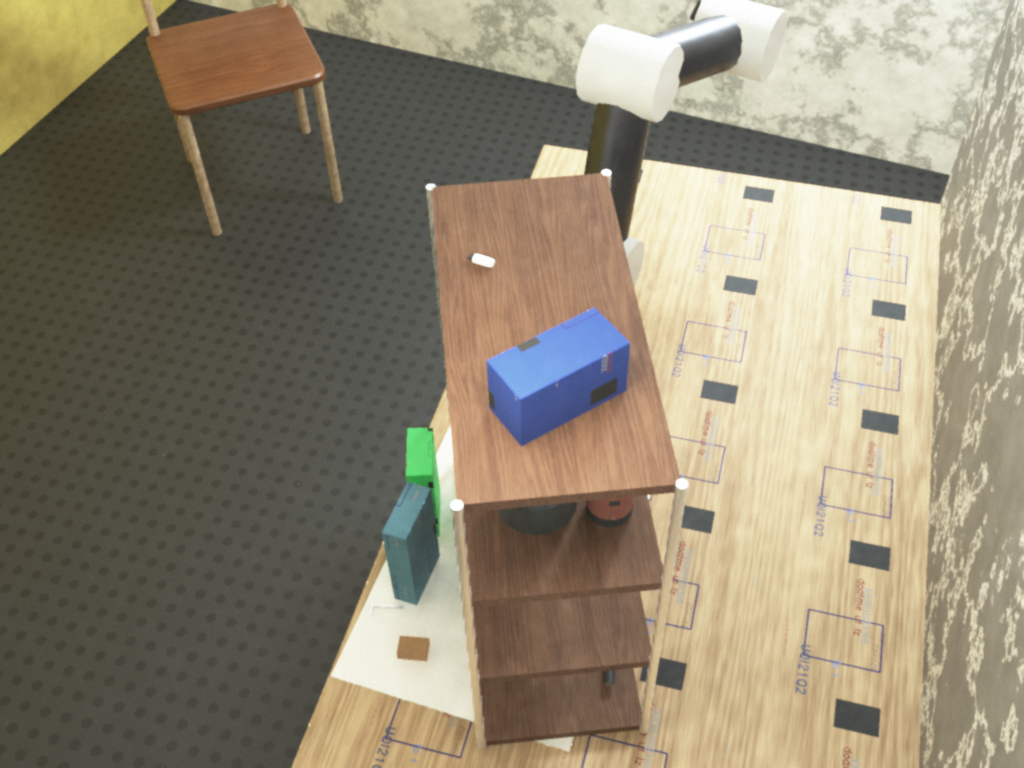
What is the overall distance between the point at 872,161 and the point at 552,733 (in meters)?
2.625

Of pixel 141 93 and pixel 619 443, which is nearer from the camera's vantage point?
pixel 619 443

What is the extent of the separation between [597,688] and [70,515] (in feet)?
5.629

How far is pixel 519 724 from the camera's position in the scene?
1.494 m

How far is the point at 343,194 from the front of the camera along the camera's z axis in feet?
11.567

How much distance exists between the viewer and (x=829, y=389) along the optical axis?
1.881 m

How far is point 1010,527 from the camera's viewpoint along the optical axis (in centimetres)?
124.5

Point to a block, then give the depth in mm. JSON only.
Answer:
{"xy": [413, 648], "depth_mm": 1566}

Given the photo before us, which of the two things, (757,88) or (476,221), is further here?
(757,88)

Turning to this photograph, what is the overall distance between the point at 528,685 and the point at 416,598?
8.14 inches

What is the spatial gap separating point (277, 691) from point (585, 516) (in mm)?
1409

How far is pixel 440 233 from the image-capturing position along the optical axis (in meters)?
1.320

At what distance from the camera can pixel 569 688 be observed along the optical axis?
5.006ft

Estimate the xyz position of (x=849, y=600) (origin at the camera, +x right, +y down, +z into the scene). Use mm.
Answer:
(484, 310, 1622)

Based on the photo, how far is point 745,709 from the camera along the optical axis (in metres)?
1.519

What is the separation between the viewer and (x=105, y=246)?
3.392m

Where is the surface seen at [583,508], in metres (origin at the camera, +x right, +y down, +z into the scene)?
(0.081, 0.141, 1.281)

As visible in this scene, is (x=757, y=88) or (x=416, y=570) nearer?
(x=416, y=570)
